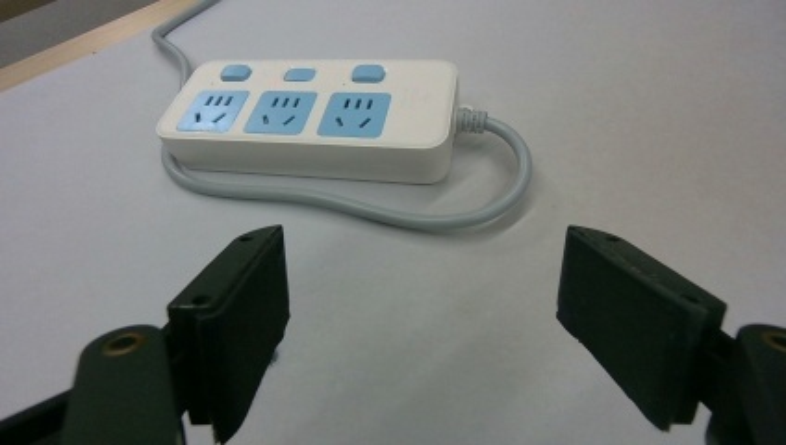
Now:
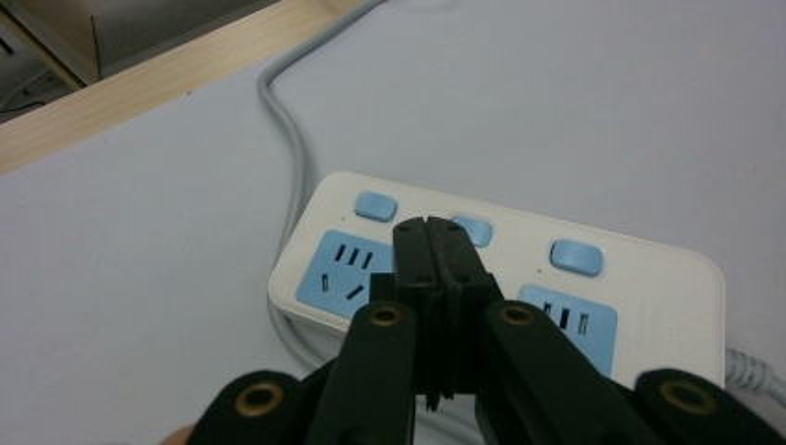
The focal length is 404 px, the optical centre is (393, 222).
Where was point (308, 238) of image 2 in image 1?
[186, 97]
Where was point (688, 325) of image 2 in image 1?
[434, 94]
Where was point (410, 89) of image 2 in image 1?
[273, 25]
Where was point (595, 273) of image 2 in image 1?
[379, 79]
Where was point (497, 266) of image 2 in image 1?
[318, 87]
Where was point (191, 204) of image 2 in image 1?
[99, 118]
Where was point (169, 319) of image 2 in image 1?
[83, 188]
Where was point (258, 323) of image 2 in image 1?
[157, 176]
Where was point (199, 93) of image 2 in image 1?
[102, 51]
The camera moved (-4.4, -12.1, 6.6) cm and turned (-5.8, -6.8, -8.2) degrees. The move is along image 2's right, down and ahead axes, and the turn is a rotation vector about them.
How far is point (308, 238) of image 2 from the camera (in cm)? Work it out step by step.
In image 1: (186, 97)
Lens distortion: small
With the camera's turn undone = (186, 97) rotated by (5.8, 6.8, 8.2) degrees = (259, 33)
Parallax in y = 33 - 238 = -205 px
Pixels from centre = 33 - 222 = -189 px
Depth = (focal length · move down - pixels from centre · move ahead) / parallax = (404 · (-12.1) - (-189) · 6.6) / (-205) = (-4888.4 - (-1247.4)) / (-205) = -3641 / (-205) = 17.8 cm
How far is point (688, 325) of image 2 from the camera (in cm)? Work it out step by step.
In image 1: (434, 94)
Lens distortion: small
With the camera's turn undone = (434, 94) rotated by (5.8, 6.8, 8.2) degrees = (508, 55)
Parallax in y = 55 - 325 = -270 px
Pixels from centre = 55 - 222 = -167 px
Depth = (focal length · move down - pixels from centre · move ahead) / parallax = (404 · (-12.1) - (-167) · 6.6) / (-270) = (-4888.4 - (-1102.2)) / (-270) = -3786.2 / (-270) = 14.0 cm
